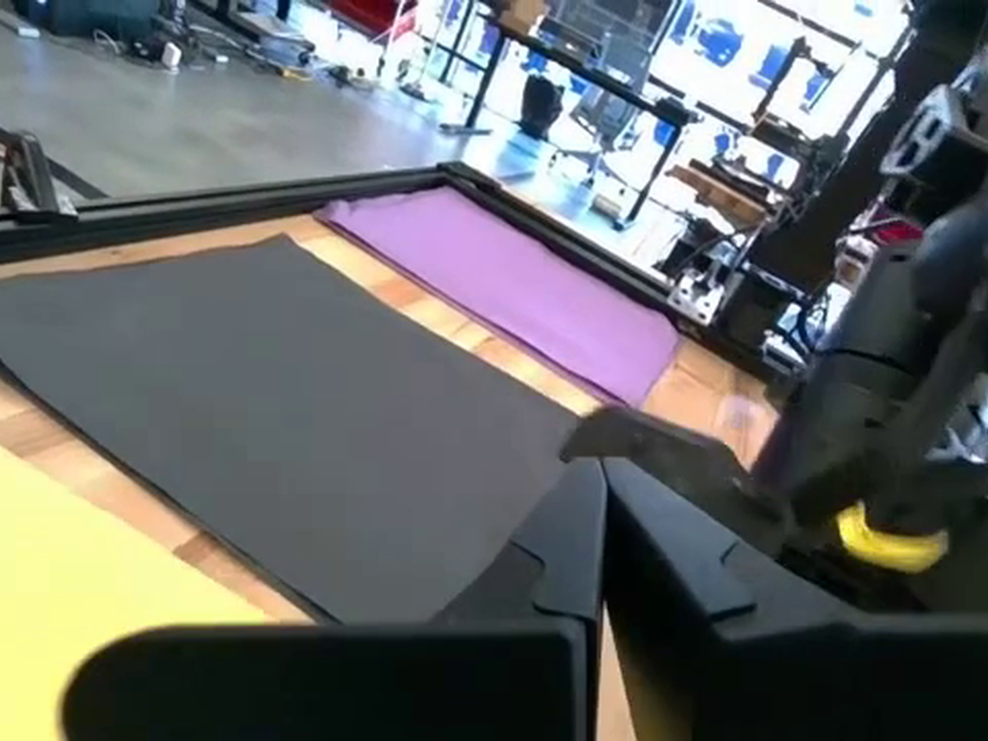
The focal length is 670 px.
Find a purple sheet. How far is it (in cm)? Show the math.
Pixel: (591, 332)
Edge pixels: (374, 199), (661, 372)
Size in pixels = √((661 − 374)² + (372 − 199)²) = 335 px
Physical size ≈ 30.3 cm
Distance = focal length × physical size ÷ size in pixels = 670 × 30.3 ÷ 335 = 60.6 cm
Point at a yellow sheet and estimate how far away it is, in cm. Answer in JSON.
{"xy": [29, 579], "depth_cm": 21.0}
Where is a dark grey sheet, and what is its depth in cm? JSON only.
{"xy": [353, 449], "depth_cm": 32.3}
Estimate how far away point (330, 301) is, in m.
0.430
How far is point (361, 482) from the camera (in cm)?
30.9
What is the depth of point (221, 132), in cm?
270.4
